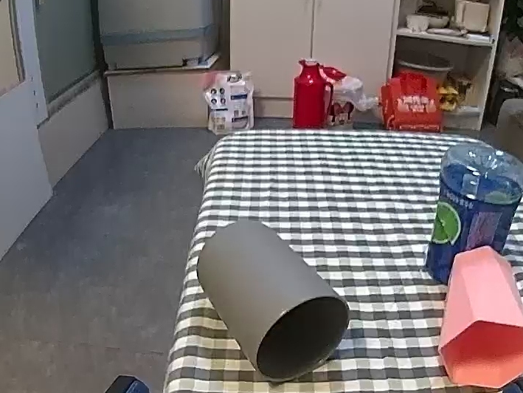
### Need the gray cup near (248, 302)'s length. In m, please. Just the number.
0.116

### How far into the scene is the blue cup near (482, 182), counting from the camera? In m, please. Just the number.
0.331

### Is the gray cup near (248, 302)'s width under 0.2 m? Answer yes or no.
Yes.

### Checking: how far is the blue cup near (482, 182) from the gray cup near (248, 302)? In m, please. Just the number.
0.196

